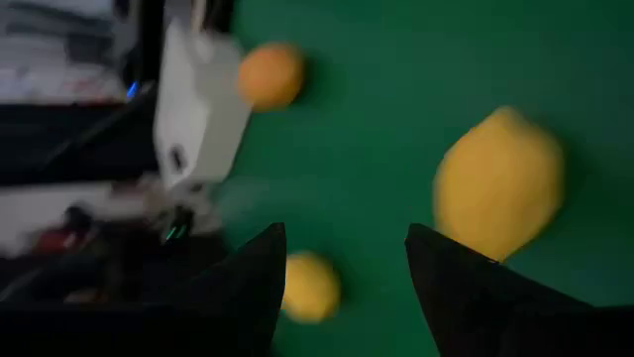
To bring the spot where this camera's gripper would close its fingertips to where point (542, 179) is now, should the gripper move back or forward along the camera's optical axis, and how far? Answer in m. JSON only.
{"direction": "forward", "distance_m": 0.021}

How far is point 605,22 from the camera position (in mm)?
136

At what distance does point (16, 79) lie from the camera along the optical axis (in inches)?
111.52

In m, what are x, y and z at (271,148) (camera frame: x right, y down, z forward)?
(-0.056, -0.038, 0.385)

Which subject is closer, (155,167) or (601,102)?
(601,102)

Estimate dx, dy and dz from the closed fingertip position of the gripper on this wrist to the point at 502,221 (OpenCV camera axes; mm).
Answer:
(67, -1, 26)

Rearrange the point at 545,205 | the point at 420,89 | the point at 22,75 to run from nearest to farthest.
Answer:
the point at 545,205 → the point at 420,89 → the point at 22,75

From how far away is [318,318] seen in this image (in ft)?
0.92

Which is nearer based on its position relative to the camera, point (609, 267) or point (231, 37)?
point (609, 267)

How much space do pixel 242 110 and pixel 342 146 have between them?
0.18 metres

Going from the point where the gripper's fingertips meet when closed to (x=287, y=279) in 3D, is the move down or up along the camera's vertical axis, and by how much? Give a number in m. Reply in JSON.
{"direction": "down", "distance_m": 0.069}

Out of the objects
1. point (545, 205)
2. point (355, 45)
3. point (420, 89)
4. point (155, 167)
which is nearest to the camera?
point (545, 205)

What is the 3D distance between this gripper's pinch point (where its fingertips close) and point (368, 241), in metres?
0.16

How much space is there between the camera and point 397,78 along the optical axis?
22.9cm

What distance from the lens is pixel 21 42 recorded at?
2864mm

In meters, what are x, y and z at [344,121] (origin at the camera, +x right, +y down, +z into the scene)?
(0.022, -0.050, 0.277)

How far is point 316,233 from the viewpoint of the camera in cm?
32.3

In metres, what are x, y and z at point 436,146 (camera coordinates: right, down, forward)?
(0.075, -0.022, 0.206)

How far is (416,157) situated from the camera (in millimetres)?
219

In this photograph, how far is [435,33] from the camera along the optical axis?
202 millimetres

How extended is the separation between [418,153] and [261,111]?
24.2 centimetres

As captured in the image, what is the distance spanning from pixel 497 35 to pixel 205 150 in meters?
0.35

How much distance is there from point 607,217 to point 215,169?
0.42m

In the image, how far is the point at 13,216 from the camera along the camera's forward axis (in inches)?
126.38

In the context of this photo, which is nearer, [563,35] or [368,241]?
[563,35]

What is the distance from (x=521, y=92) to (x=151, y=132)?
532 mm

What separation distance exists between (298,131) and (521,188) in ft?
0.78
